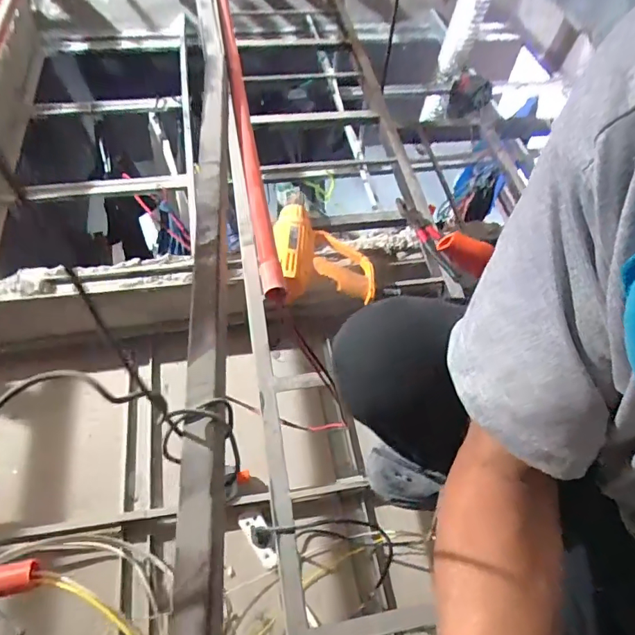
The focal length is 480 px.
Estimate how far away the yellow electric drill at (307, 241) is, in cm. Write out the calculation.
Edge pixels: (293, 193), (293, 301)
Actual span ≈ 20.1 cm
Span in the image = 301 − 193 = 108 px
Depth = focal length × actual span ÷ span in the image = 480 × 20.1 ÷ 108 = 89.3 cm
